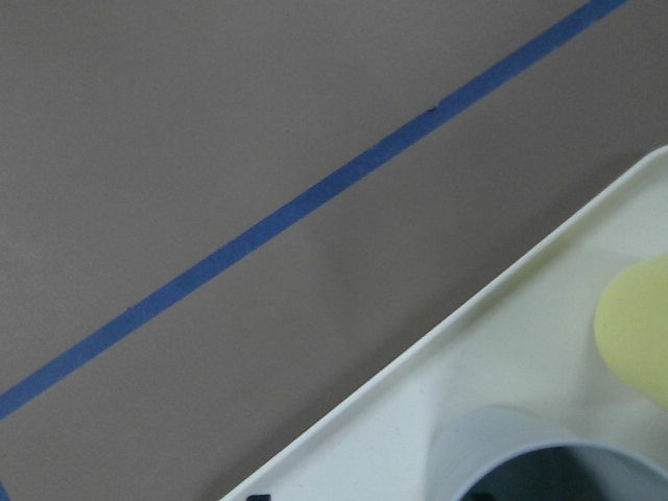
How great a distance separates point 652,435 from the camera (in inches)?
7.93

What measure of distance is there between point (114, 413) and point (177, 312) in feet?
0.177

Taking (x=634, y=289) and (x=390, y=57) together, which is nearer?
(x=634, y=289)

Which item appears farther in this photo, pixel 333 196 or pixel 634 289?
pixel 333 196

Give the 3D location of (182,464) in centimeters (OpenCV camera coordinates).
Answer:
(-6.8, 9.4, 21.6)

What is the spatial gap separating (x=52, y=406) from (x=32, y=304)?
48 mm

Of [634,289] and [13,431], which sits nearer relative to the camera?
[634,289]

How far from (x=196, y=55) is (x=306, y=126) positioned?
6.5cm

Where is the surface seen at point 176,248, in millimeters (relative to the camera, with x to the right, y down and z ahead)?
(-73, -2, 225)

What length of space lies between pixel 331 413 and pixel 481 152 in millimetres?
133

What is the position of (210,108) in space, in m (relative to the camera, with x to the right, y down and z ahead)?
(-0.059, -0.069, 0.231)

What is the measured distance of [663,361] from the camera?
14.6cm

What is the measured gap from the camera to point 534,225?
0.215 meters

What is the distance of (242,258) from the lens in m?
0.223

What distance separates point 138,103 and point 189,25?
0.046 metres

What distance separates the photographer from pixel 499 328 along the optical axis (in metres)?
0.210

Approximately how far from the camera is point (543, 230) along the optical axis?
214 mm

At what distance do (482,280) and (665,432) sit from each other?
9.7 centimetres

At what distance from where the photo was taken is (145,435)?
218mm

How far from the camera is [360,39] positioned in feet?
0.750

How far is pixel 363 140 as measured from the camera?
22.4cm
